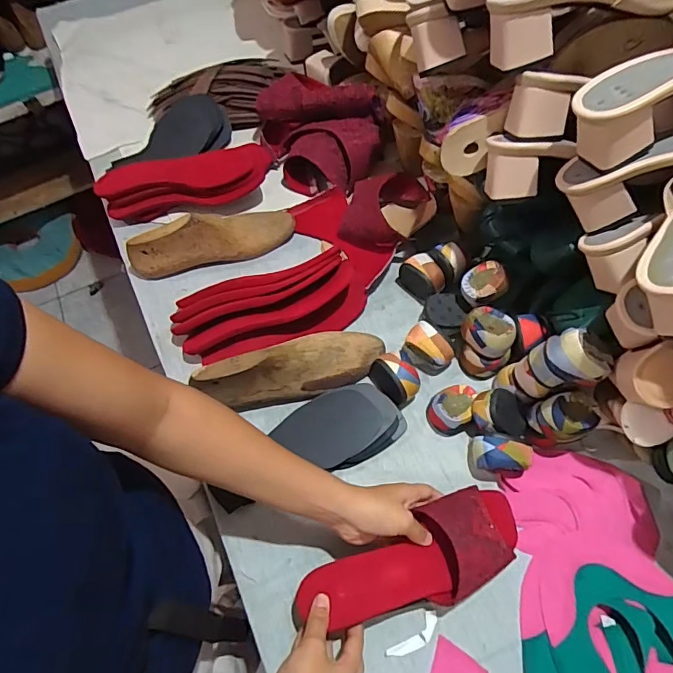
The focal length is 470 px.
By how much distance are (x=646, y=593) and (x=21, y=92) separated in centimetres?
160.1

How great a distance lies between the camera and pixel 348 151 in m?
0.696

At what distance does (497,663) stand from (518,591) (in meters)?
0.070

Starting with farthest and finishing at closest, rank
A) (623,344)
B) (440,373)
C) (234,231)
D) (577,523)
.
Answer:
(234,231)
(440,373)
(577,523)
(623,344)

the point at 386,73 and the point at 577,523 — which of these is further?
the point at 386,73

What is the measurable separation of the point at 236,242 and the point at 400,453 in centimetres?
37.7

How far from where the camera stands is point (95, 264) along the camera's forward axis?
1741mm

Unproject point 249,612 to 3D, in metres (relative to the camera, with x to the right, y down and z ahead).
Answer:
(-0.092, 0.293, 0.497)

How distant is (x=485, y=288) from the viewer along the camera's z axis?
0.582m

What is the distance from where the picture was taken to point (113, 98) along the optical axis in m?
0.894

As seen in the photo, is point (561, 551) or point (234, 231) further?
point (234, 231)

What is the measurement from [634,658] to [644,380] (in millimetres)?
261

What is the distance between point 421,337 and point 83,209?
1550mm

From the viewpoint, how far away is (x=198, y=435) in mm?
396

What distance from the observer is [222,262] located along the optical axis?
2.299ft

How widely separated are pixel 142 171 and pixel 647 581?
0.837 metres

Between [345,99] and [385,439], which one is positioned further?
[345,99]

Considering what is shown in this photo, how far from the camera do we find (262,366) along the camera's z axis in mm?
534

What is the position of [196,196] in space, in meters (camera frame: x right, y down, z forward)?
(-0.216, -0.216, 0.719)

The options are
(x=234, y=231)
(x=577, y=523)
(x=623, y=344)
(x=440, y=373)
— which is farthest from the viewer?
(x=234, y=231)

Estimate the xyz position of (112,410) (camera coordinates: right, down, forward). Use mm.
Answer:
(-157, 52, 328)

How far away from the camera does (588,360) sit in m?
0.448

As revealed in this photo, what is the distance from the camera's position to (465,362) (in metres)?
0.595
